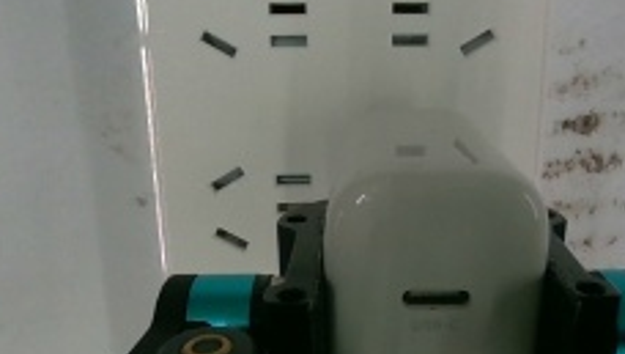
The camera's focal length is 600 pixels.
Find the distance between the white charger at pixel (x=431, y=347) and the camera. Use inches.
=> 3.3 inches
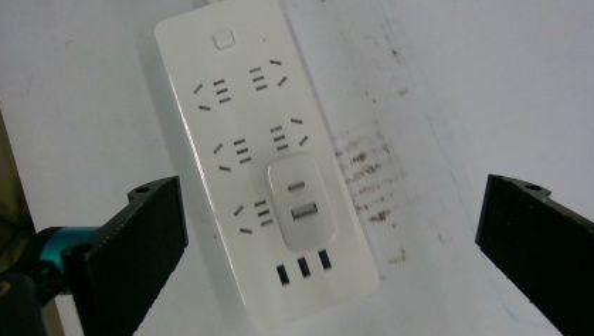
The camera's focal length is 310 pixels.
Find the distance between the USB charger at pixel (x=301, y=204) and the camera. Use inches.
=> 7.7 inches
